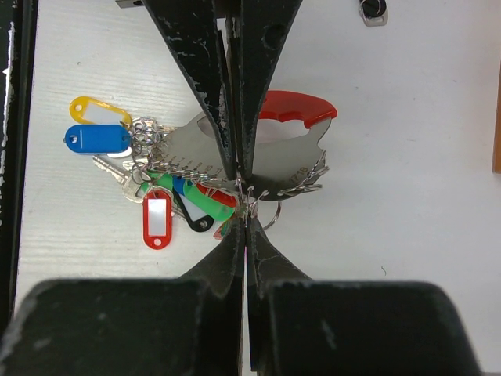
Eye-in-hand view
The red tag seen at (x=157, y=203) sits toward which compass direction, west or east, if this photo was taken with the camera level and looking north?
West
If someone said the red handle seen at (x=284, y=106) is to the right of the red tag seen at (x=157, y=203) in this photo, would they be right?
Yes
